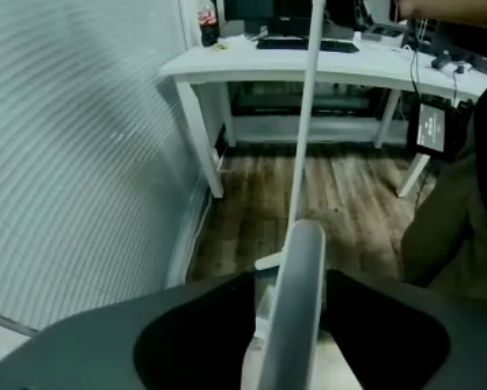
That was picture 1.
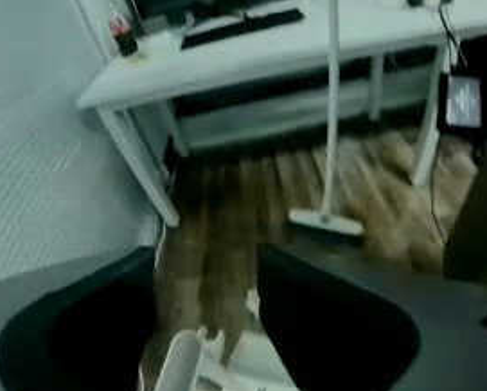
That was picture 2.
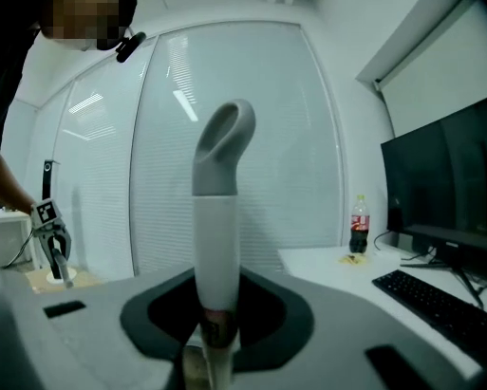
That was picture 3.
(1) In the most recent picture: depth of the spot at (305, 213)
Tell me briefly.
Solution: 26.3 inches, roughly.
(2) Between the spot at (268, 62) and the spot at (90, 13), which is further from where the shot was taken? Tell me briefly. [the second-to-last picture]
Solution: That's the spot at (90, 13).
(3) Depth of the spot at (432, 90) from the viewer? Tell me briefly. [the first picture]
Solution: 19.6 inches or so.
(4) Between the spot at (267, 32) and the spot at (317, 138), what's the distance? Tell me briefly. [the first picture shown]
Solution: 32.9 inches or so.
